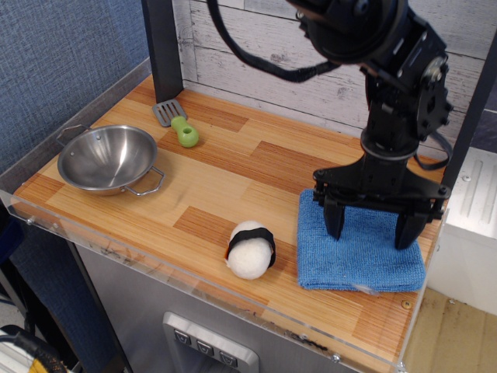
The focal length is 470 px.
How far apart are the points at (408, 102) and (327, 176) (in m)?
0.09
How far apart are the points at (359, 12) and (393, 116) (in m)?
0.11
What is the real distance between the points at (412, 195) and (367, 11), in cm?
18.0
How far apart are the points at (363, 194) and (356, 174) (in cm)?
2.0
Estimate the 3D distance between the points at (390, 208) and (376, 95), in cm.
10.5
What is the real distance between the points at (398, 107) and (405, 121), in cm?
1.0
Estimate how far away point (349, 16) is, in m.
0.21
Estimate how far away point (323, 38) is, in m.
0.23
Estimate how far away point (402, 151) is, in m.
0.33
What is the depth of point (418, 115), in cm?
29.4
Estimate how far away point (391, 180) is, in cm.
34.8
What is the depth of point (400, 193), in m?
0.36
